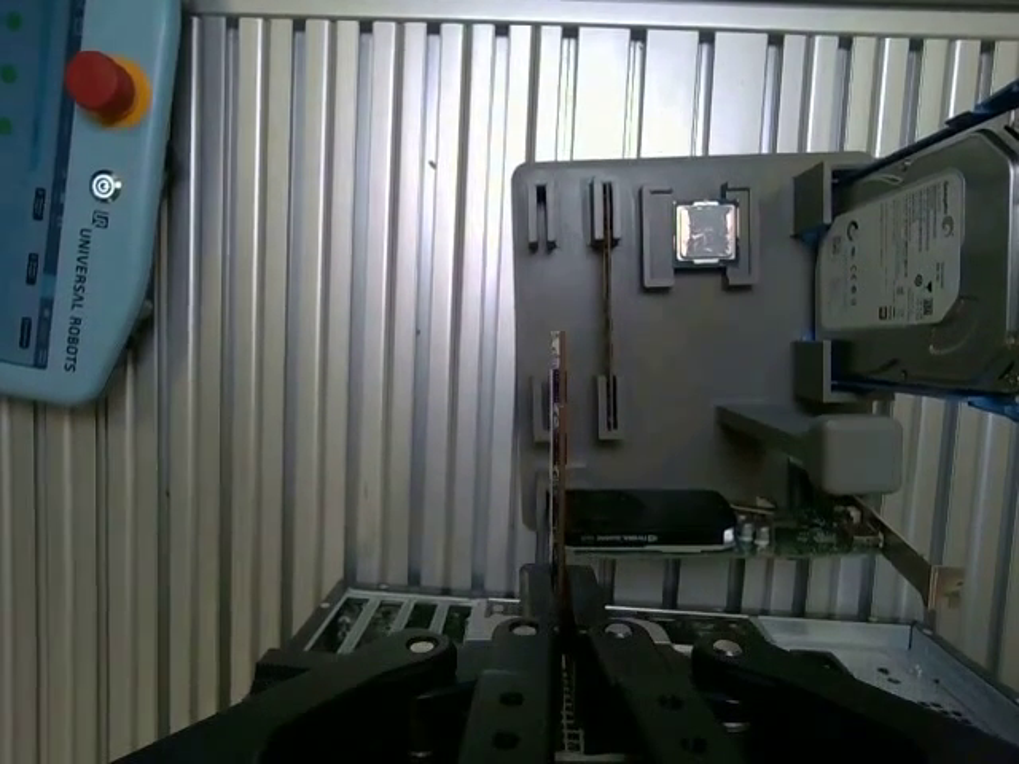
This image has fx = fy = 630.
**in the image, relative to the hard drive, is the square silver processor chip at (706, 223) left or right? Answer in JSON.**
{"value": "left"}

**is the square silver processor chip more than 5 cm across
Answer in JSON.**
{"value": false}

